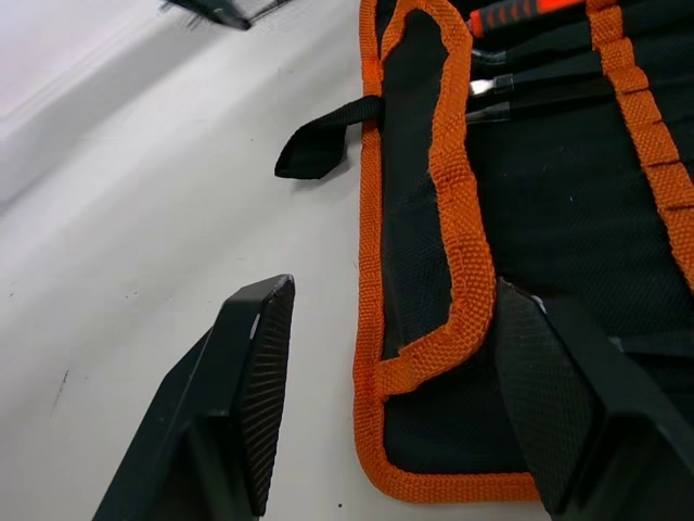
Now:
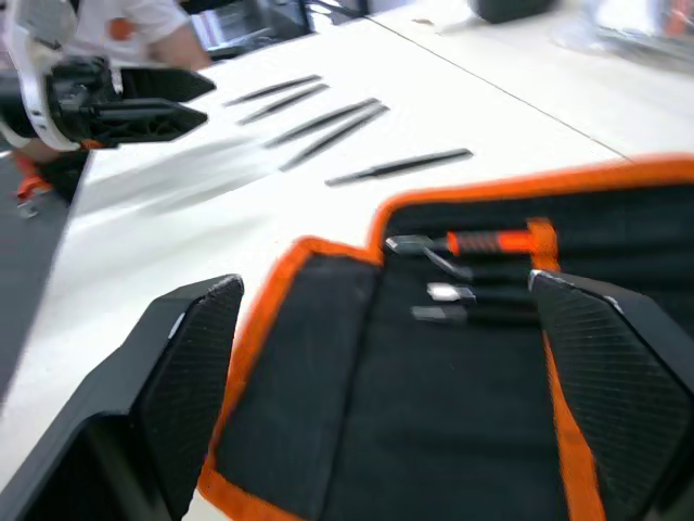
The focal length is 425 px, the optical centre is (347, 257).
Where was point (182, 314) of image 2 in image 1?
on the gripper
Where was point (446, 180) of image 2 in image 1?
out of view
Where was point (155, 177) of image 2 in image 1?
[66, 72]
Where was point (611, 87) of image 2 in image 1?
out of view
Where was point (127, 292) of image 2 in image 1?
[81, 192]
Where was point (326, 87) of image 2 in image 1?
out of view
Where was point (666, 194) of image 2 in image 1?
out of view
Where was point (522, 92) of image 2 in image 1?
out of view
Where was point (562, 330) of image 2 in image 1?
on the gripper
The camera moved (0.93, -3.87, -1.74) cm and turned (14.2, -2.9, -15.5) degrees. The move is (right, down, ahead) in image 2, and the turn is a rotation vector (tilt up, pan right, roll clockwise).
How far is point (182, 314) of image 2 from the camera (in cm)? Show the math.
Same point in image 1: it moves with the camera, so can't triangulate
Depth: about 7.2 cm
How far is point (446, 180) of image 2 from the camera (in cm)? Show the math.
Same point in image 1: out of view, so can't triangulate
Depth: about 29.9 cm
